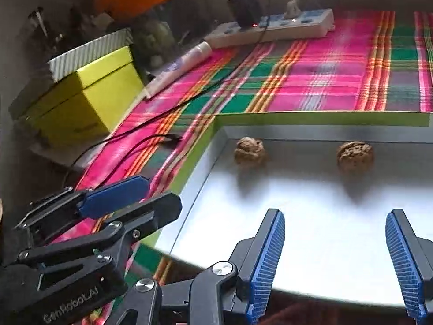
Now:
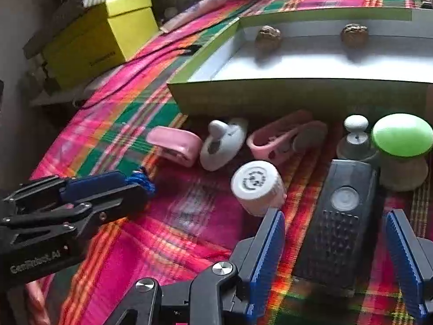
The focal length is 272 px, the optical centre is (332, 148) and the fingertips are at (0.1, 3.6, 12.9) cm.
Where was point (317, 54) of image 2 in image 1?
[310, 181]
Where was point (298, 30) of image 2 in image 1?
[288, 133]
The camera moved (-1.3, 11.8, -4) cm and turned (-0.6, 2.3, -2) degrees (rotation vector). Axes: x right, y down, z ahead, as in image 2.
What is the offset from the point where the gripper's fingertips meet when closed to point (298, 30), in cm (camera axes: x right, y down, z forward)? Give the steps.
In image 1: (288, 133)
Lens distortion: too large to triangulate
Depth ~ 29.0 cm
Right of the camera ~ -3.9 cm
Down from the camera ~ -13.5 cm
From the fingertips = (right, down, depth) - fingertips = (-3.9, -13.5, 29.0) - (0.1, 3.6, 12.9) = (-4.0, -17.1, 16.1) cm
Between the fingers? no
